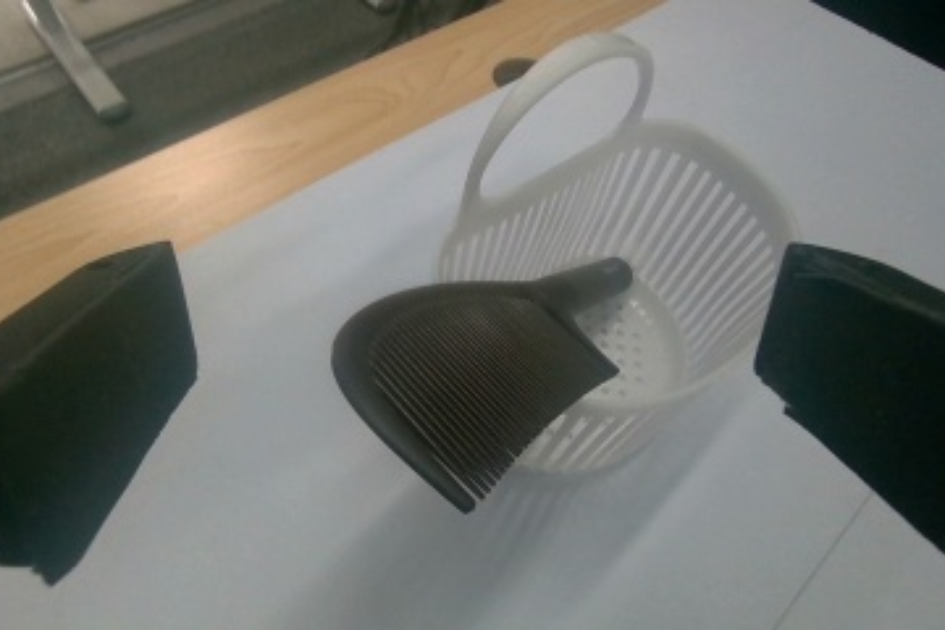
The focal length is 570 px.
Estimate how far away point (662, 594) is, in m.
0.22
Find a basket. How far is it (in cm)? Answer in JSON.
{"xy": [723, 185], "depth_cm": 22.9}
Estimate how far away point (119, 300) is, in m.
0.07
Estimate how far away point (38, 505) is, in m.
0.06
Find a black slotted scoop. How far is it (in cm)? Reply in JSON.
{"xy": [473, 376], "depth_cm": 13.6}
